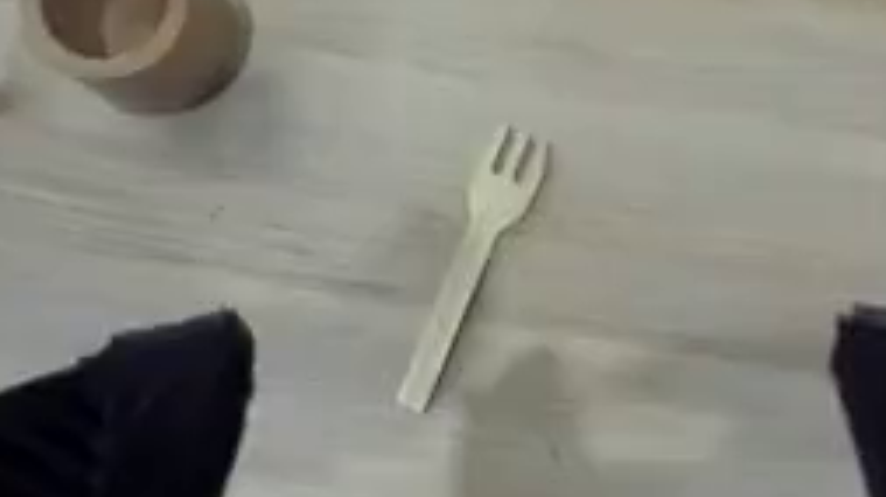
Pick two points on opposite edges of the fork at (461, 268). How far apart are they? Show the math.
Physical span ≈ 11.0 cm
Edge pixels: (396, 398), (528, 135)
Apparent span = √((528 - 396)² + (398 - 135)²) = 294 px
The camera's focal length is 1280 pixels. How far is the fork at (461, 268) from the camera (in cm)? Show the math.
Distance = focal length · physical span / apparent span = 1280 · 11.0 / 294 = 47.9 cm
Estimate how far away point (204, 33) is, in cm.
45.4
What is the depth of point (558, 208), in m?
0.483
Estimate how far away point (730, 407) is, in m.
0.474
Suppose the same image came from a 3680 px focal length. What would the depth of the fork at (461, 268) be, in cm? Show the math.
Distance = focal length · physical span / apparent span = 3680 · 11.0 / 294 = 137.7 cm
